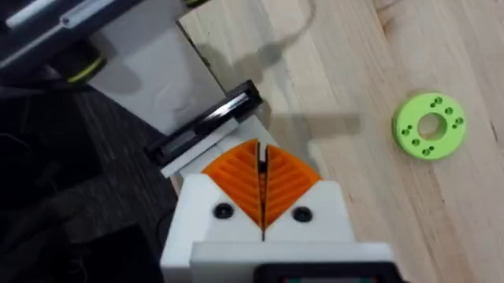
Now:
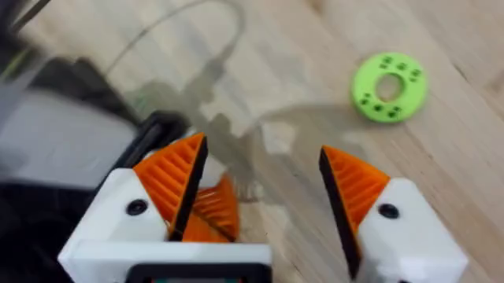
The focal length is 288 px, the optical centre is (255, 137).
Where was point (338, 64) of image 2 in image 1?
[389, 89]
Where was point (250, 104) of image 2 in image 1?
[295, 99]
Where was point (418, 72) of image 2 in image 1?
[460, 120]
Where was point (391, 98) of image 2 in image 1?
[427, 137]
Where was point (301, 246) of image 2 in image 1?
hidden
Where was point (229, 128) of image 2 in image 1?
[269, 114]
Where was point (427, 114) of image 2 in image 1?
[453, 161]
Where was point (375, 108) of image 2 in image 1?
[413, 141]
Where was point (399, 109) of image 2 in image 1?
[433, 149]
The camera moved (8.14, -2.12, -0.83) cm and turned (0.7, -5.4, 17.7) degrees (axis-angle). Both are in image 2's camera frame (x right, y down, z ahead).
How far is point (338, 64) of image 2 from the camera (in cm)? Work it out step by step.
Same point in image 1: (389, 89)
Lens distortion: small
With the camera's turn undone = (389, 89) rotated by (-0.7, 5.4, -17.7) degrees = (401, 46)
Shift in x = 401 - 338 = 63 px
Pixels from centre = 401 - 255 = 146 px
Depth = (focal length × move right - pixels from centre × move ahead) / shift = (288 × 8.14 - 146 × (-0.83)) / 63 = (2344.32 - (-121.18)) / 63 = 2465.5 / 63 = 39.1 cm
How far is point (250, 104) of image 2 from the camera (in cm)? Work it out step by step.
Same point in image 1: (295, 99)
Lens distortion: small
With the camera's turn undone = (295, 99) rotated by (-0.7, 5.4, -17.7) degrees = (309, 87)
Shift in x = 309 - 250 = 59 px
Pixels from centre = 309 - 255 = 54 px
Depth = (focal length × move right - pixels from centre × move ahead) / shift = (288 × 8.14 - 54 × (-0.83)) / 59 = (2344.32 - (-44.82)) / 59 = 2389.14 / 59 = 40.5 cm
